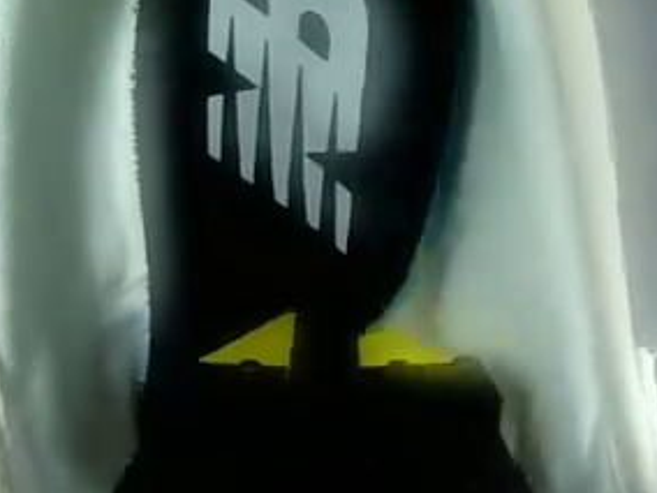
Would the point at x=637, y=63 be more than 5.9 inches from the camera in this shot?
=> no
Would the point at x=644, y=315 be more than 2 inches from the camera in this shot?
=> yes
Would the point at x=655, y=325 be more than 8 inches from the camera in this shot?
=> no
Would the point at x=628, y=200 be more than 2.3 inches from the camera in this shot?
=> yes
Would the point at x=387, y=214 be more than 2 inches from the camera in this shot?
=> yes
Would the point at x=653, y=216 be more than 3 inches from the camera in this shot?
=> yes
